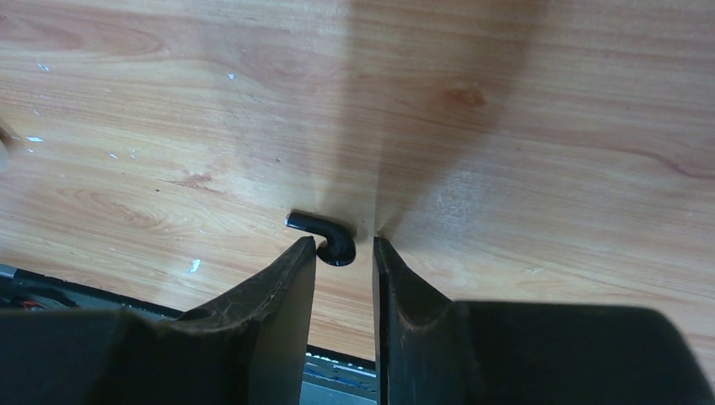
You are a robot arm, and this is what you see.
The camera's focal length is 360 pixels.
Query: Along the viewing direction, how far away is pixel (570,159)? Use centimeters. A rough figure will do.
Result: I'd estimate 9 cm.
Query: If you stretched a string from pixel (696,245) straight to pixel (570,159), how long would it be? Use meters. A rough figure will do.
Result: Just about 0.05 m.
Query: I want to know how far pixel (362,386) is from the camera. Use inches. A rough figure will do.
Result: Maybe 15 in.
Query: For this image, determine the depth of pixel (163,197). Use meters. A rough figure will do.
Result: It's about 0.17 m away.
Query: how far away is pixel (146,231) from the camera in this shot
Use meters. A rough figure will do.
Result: I'd say 0.20 m.
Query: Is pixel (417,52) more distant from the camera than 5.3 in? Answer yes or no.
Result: no
